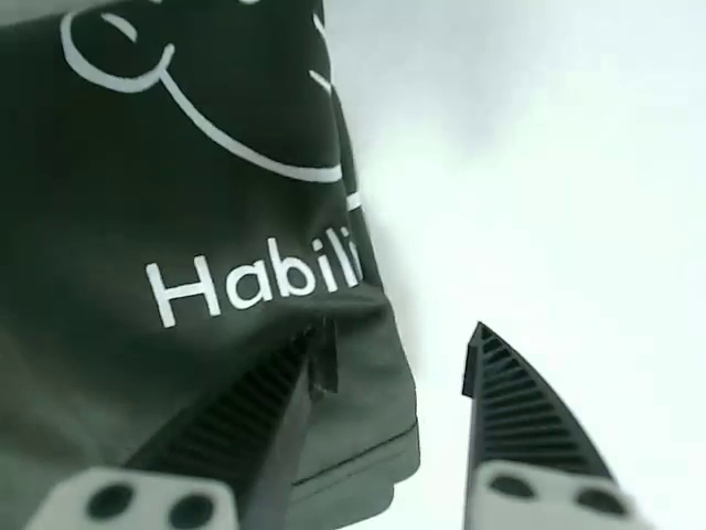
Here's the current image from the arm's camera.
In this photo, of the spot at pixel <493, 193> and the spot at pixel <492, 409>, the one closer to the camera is the spot at pixel <492, 409>.
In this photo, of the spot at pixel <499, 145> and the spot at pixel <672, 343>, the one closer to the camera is the spot at pixel <499, 145>.
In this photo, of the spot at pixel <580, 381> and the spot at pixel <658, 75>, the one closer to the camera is the spot at pixel <658, 75>.
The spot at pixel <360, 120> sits 15.8 cm from the camera.
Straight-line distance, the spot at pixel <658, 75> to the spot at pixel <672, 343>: 11.2 cm.
